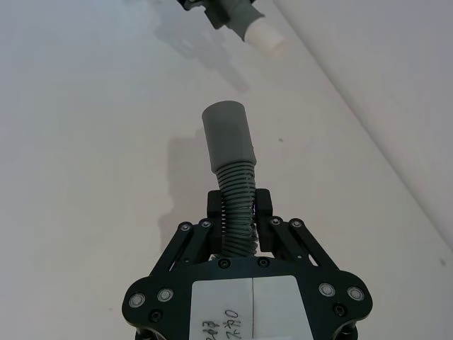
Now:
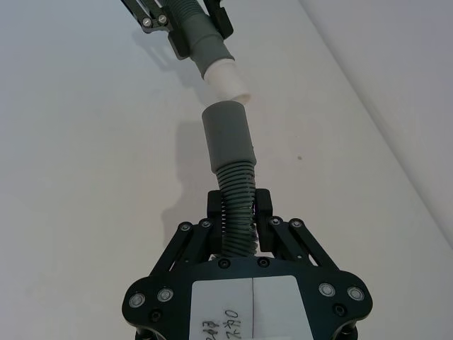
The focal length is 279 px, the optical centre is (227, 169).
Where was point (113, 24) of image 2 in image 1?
[90, 26]
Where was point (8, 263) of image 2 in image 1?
[8, 244]
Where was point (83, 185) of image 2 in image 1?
[74, 171]
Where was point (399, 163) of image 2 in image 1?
[366, 137]
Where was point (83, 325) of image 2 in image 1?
[84, 295]
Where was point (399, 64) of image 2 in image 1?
[358, 48]
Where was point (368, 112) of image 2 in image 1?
[334, 93]
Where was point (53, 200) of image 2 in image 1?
[46, 186]
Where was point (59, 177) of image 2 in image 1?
[50, 165]
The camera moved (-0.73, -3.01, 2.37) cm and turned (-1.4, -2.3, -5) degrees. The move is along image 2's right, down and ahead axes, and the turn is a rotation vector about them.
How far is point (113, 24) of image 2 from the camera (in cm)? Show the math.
Match in image 1: (90, 26)
Lens distortion: small
Without the rotation = (90, 26) rotated by (1.4, 2.3, 5) degrees = (115, 9)
Disparity in y = 9 - 24 = -15 px
Pixels from centre = 9 - 169 = -160 px
Depth = (focal length × move down - pixels from centre × move ahead) / disparity = (279 × (-3.01) - (-160) × 2.37) / (-15) = (-839.79 - (-379.2)) / (-15) = -460.59 / (-15) = 30.7 cm
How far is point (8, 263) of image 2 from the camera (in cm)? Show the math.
Match in image 1: (8, 244)
Lens distortion: small
Without the rotation = (8, 244) rotated by (1.4, 2.3, 5) degrees = (22, 216)
Disparity in y = 216 - 263 = -47 px
Pixels from centre = 216 - 169 = 47 px
Depth = (focal length × move down - pixels from centre × move ahead) / disparity = (279 × (-3.01) - 47 × 2.37) / (-47) = (-839.79 - 111.39) / (-47) = -951.18 / (-47) = 20.2 cm
